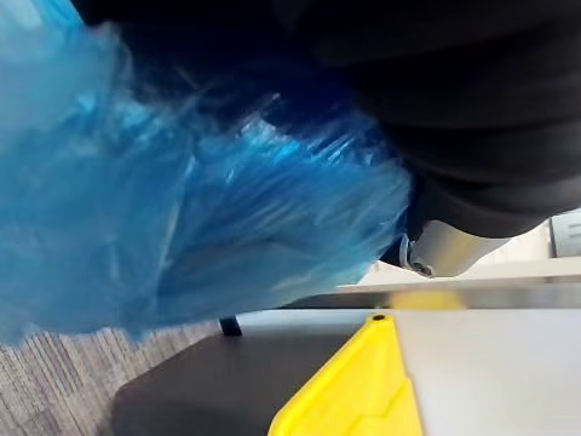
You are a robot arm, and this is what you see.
In this image, the depth of the point at <216, 334> is roughly 79.3 centimeters.
When the bag near <143, 213> and the point at <310, 428> are compared by distance to the camera, the closer is the bag near <143, 213>.
From the camera, the point at <412, 423> is more distant than the point at <521, 160> by 52.5 centimeters.
When the point at <395, 348> and the point at <482, 40> are compared by camera distance, the farther is the point at <395, 348>.
From the viewpoint of this photo, the point at <331, 69> is 7.4 centimeters away.
